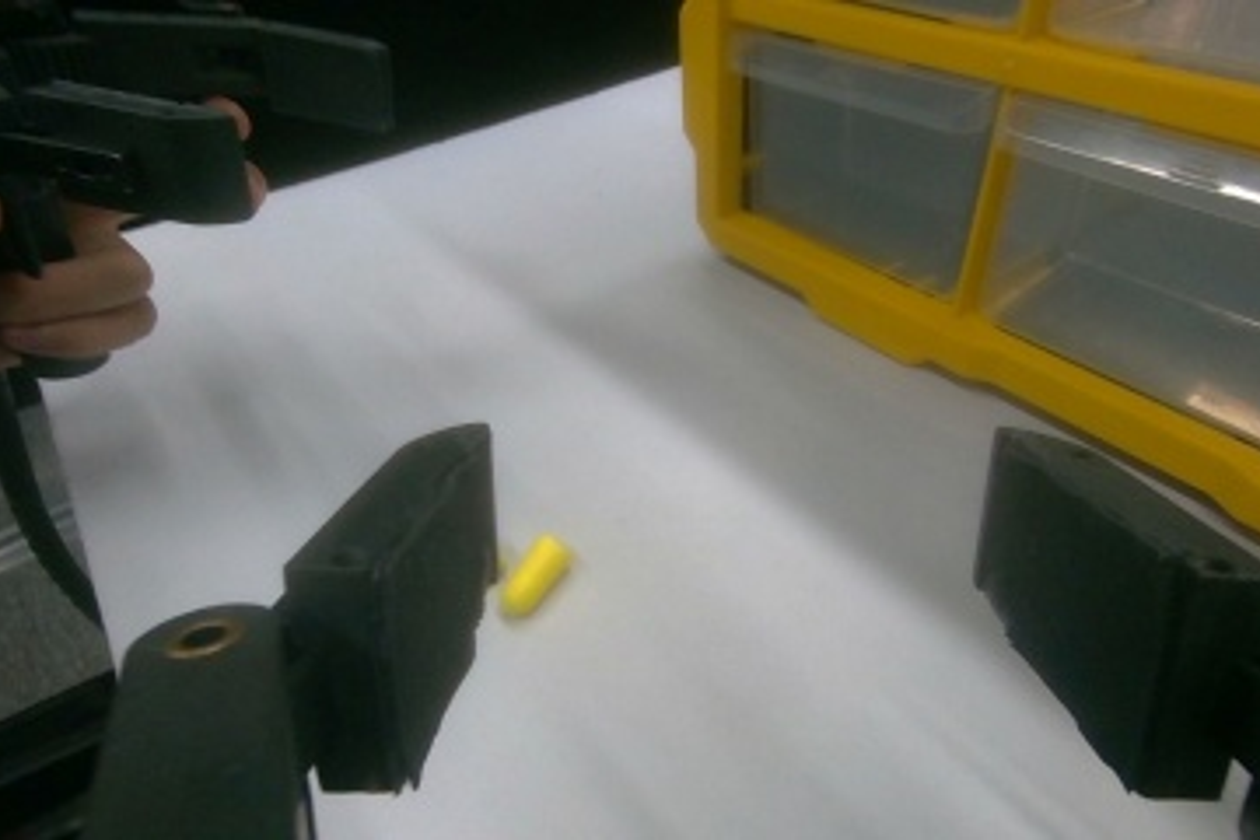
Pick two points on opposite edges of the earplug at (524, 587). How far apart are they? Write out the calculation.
True span ≈ 2.7 cm
Endpoints: (502, 614), (563, 542)
Span in pixels = √((563 − 502)² + (614 − 542)²) = 94 px
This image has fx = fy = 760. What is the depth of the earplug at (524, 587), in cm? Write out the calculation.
Distance from the camera = focal length × true span ÷ span in pixels = 760 × 2.7 ÷ 94 = 21.8 cm
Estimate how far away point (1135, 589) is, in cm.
7.3
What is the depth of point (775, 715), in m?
0.196
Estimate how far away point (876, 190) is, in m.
0.294
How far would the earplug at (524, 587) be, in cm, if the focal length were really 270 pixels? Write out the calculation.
Distance from the camera = focal length × true span ÷ span in pixels = 270 × 2.7 ÷ 94 = 7.8 cm
